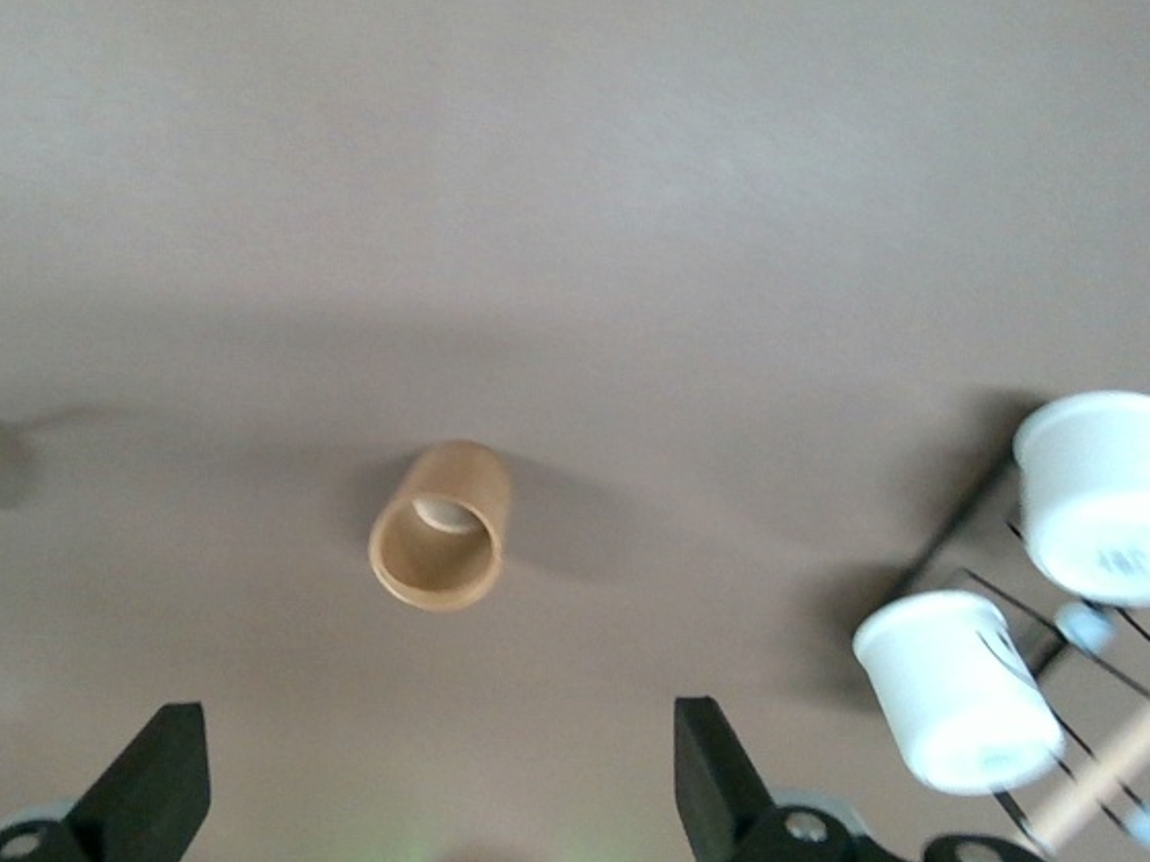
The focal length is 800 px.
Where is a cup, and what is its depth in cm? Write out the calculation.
Position in the image: (974, 727)
Edges: (890, 727), (1022, 661)
Span in the image = sqrt((1022 - 890)^2 + (727 - 661)^2) = 148 px
Actual span: about 8.7 cm
Distance = focal length * actual span / span in the image = 800 * 8.7 / 148 = 47.0 cm
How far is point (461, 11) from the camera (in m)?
0.53
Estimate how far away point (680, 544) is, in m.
0.61
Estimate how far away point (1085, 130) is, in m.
0.51
